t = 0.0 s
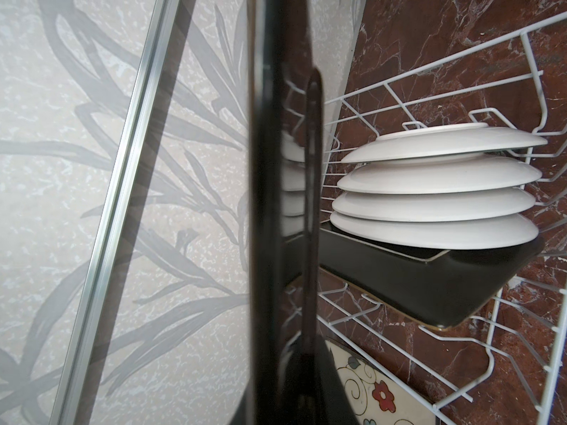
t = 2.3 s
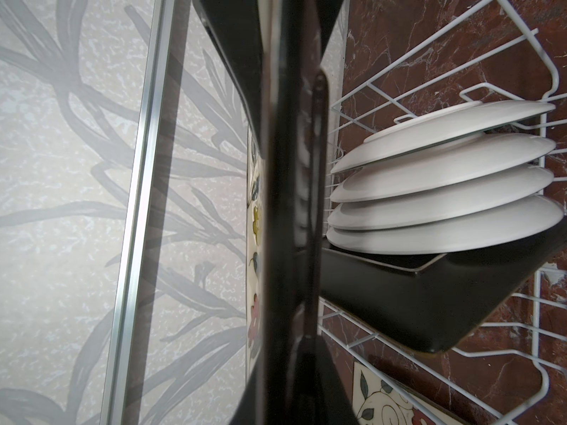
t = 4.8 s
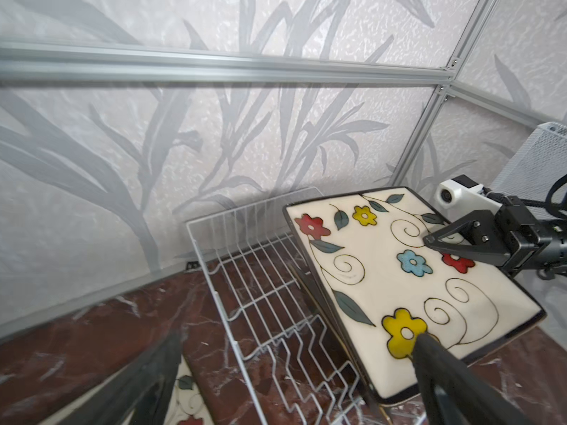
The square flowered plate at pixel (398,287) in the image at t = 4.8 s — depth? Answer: 24.0 cm
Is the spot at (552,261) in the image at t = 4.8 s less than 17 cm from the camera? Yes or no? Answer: no
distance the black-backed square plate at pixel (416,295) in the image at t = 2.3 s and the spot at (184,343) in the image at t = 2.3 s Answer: 47.6 cm
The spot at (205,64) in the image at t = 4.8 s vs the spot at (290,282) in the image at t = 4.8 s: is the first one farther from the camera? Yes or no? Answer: no
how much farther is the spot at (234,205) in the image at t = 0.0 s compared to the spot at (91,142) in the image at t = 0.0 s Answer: 12.8 cm
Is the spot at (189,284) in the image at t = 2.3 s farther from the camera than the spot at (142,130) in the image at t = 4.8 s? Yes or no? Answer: yes
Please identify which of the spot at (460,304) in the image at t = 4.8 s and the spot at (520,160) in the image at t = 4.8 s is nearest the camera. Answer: the spot at (460,304) in the image at t = 4.8 s
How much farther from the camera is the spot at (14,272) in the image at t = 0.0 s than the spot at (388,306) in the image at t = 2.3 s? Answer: 23.0 cm
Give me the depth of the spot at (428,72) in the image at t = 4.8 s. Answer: 58.1 cm
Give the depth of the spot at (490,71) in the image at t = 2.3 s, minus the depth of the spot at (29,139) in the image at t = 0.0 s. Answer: -8.3 cm
